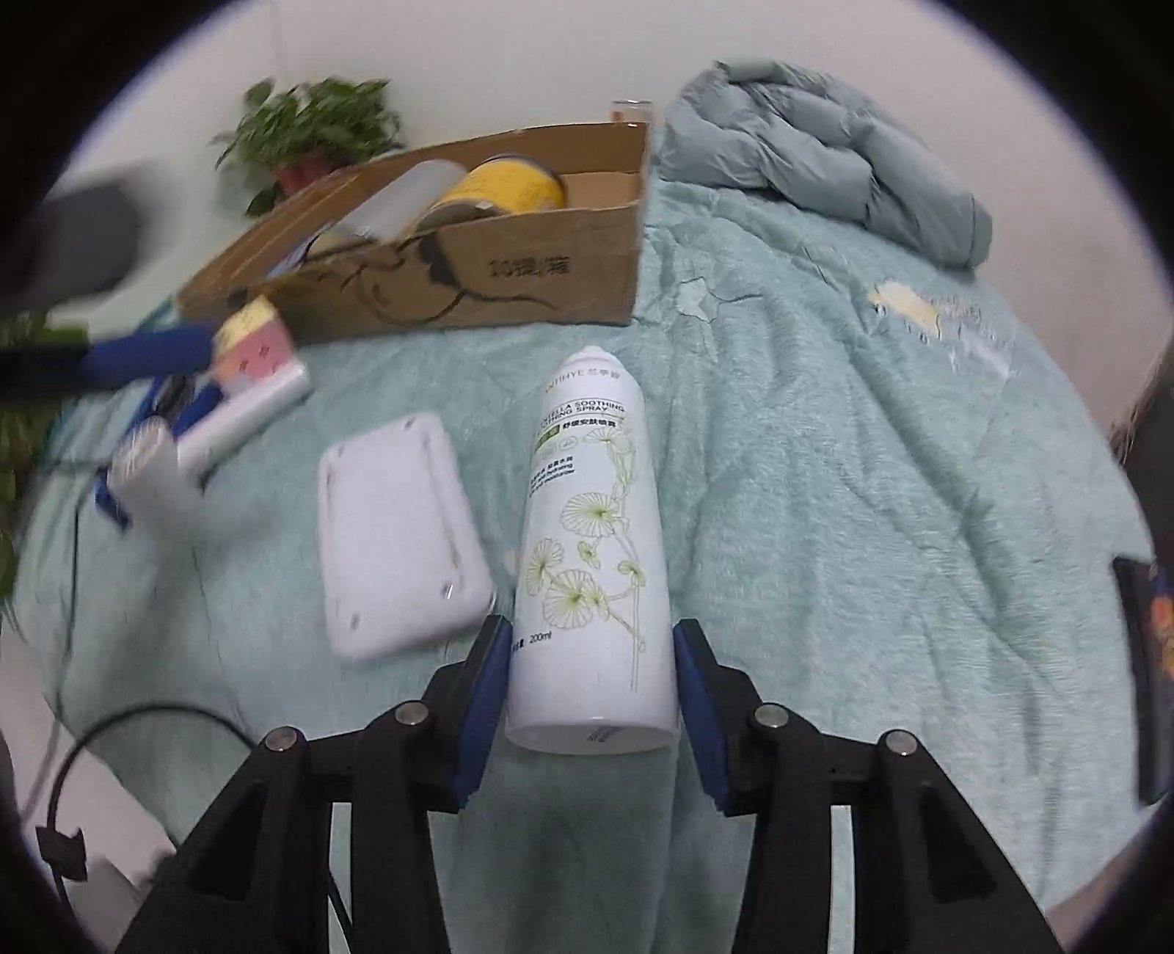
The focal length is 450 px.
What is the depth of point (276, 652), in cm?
14.7
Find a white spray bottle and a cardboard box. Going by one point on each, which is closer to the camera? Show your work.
White spray bottle: pixel (591, 544), depth: about 11.4 cm
Cardboard box: pixel (514, 272), depth: about 22.9 cm
Compare the depths: 11.4 < 22.9
Answer: white spray bottle
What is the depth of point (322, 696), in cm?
13.7
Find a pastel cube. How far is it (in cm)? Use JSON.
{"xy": [254, 346], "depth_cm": 22.1}
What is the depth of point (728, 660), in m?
0.136
